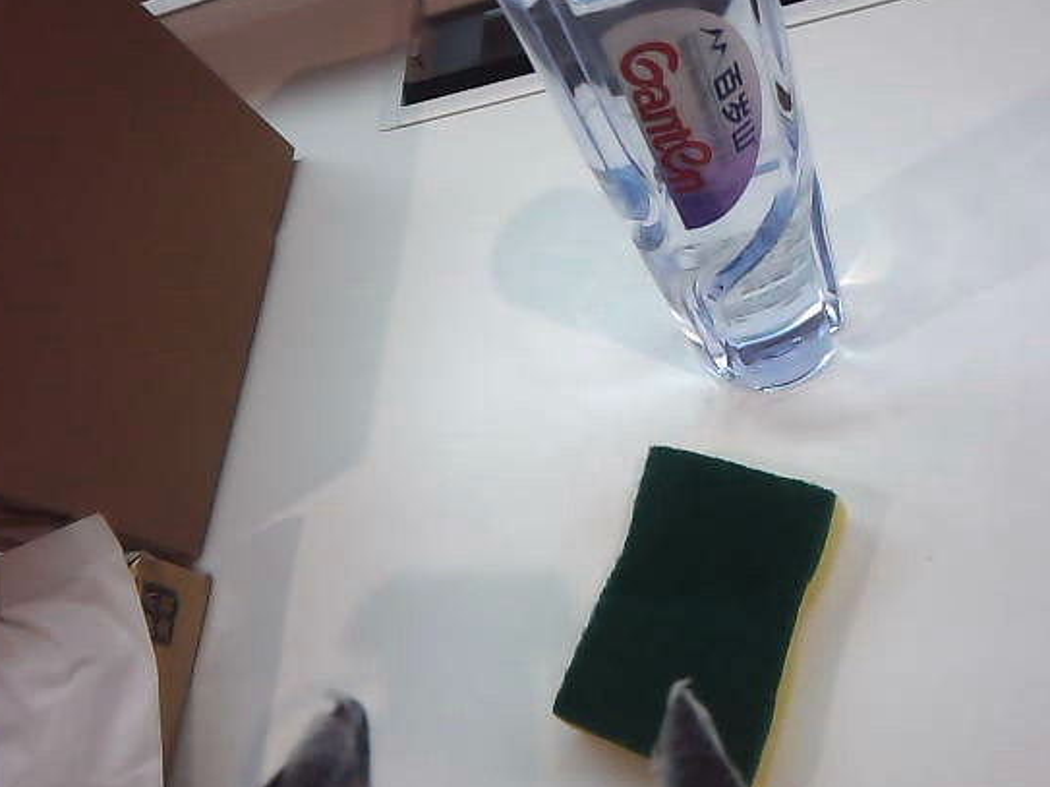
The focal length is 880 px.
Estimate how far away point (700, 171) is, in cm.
22.7
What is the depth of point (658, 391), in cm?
36.7
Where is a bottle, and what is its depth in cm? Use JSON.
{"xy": [641, 4], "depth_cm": 18.2}
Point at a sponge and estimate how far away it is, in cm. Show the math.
Pixel: (722, 548)
Opposite edges: (652, 747), (738, 464)
Size in pixels = sqrt((738 - 652)^2 + (747 - 464)^2) = 296 px
Actual size ≈ 9.7 cm
Depth = focal length * actual size / size in pixels = 880 * 9.7 / 296 = 28.8 cm
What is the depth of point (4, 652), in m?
0.340
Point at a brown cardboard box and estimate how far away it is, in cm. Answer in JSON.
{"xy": [130, 184], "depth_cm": 39.0}
